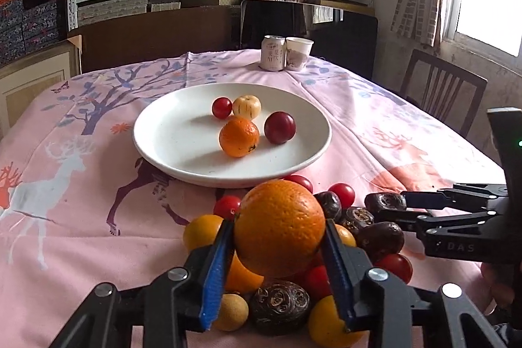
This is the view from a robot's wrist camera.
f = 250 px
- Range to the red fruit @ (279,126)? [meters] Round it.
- It's about 0.31 m away.
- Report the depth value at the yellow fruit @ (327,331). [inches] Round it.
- Approximately 5 in.
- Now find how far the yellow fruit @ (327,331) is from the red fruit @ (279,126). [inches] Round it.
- Straight line: 10 in.
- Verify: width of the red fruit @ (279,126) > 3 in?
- no
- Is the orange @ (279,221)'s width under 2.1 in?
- yes
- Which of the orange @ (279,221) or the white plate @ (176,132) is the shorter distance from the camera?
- I'd say the orange.
